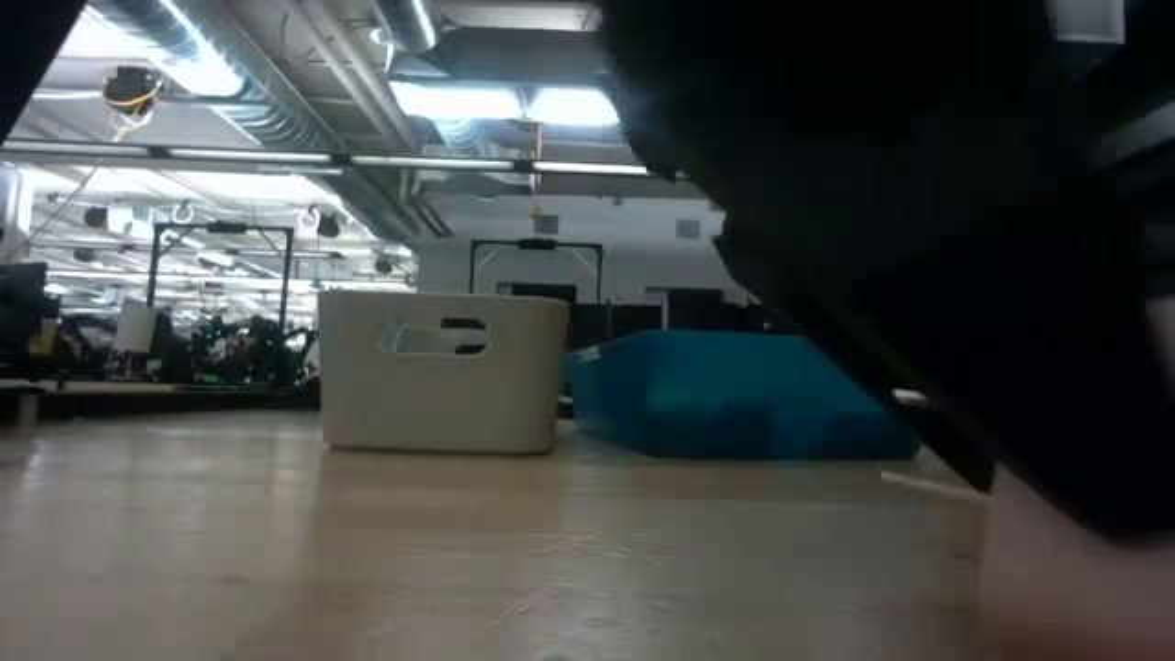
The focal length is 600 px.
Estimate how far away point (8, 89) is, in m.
0.332
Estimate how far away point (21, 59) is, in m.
0.325
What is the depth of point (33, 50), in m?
0.325
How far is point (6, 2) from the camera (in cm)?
30.3
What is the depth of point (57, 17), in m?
0.319
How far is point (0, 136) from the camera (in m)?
0.349
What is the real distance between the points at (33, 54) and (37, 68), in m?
0.009
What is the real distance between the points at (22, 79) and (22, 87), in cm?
0.5
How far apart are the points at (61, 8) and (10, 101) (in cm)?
6.6
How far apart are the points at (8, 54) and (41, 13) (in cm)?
3.0
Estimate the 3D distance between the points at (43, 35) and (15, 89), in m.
0.038
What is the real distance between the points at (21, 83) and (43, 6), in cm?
4.9
